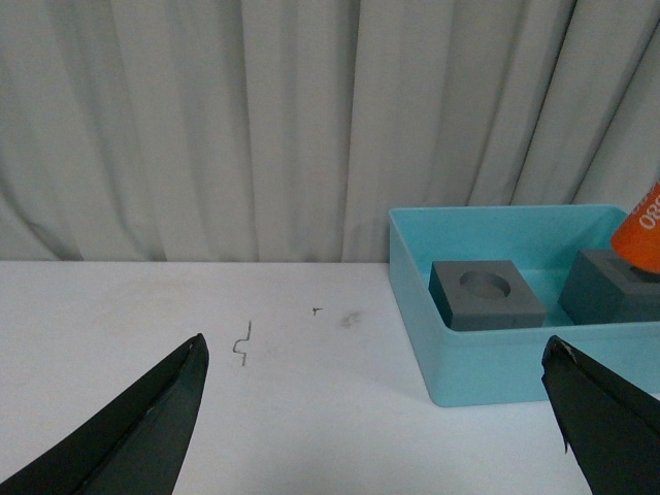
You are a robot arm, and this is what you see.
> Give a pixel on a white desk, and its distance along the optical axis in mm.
[278, 392], 407 mm
